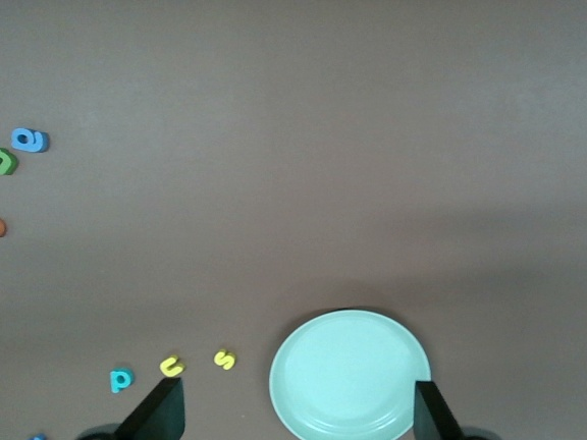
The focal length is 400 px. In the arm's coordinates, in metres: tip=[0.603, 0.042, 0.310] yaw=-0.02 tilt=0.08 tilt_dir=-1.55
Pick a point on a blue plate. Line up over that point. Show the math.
Blue plate: at (344, 372)
Spot straight below the gripper: (315, 245)
Offset right in the picture ~ 0.034 m
Offset up in the picture ~ -0.165 m
Picture right, in the arm's axes = (cos(yaw), sin(yaw)) = (cos(-0.02), sin(-0.02)) = (1.000, -0.020)
Picture up, in the arm's axes = (-sin(yaw), cos(yaw)) = (0.020, 1.000)
Move = offset right * picture right + offset up * picture up = 0.034 * (1.000, -0.020) + (-0.165) * (0.020, 1.000) = (0.031, -0.166) m
Target = tip + move = (0.603, 0.042) + (0.031, -0.166) = (0.634, -0.124) m
Length of the move = sqrt(0.031**2 + (-0.166)**2) = 0.169 m
Lined up before moving (within 0.02 m)? 0.169 >= 0.02, so no
